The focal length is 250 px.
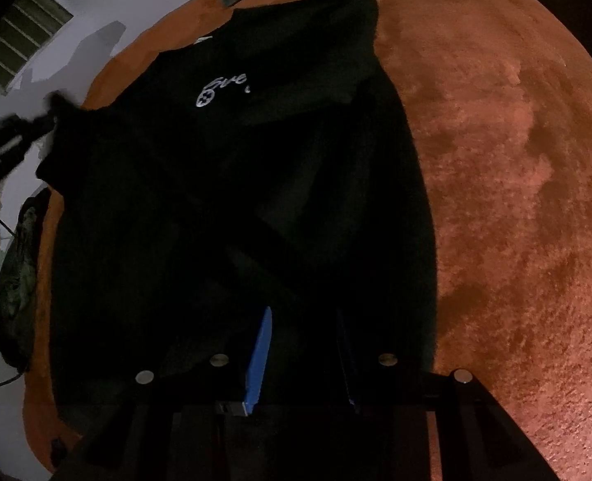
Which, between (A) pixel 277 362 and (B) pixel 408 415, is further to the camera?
(A) pixel 277 362

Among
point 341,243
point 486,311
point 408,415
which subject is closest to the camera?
point 408,415

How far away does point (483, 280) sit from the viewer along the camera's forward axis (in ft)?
0.331

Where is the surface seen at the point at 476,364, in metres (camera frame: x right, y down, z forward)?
(0.089, 0.062, 0.090)

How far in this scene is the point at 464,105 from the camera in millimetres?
124

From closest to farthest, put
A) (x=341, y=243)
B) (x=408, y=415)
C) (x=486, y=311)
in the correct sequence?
(x=408, y=415) < (x=486, y=311) < (x=341, y=243)

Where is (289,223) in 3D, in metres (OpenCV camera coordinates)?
(-0.004, -0.010, 0.152)

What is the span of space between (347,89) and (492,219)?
130 mm

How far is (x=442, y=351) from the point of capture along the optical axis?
101 millimetres

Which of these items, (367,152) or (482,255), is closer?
(482,255)

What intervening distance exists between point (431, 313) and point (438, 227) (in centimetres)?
4.5

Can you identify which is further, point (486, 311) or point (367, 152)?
point (367, 152)

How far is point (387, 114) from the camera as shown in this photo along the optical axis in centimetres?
14.7

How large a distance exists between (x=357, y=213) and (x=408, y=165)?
0.043 meters

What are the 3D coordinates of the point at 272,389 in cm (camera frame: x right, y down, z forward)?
(-1.4, 8.4, 12.5)

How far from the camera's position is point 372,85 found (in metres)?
0.156

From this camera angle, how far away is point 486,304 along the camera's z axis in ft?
0.318

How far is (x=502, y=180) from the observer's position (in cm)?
10.6

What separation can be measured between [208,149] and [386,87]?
0.489 feet

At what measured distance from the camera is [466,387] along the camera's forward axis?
58mm

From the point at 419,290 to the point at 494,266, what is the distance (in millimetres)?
44

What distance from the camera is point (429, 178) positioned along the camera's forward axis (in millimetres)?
126

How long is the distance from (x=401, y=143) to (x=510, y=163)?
73mm
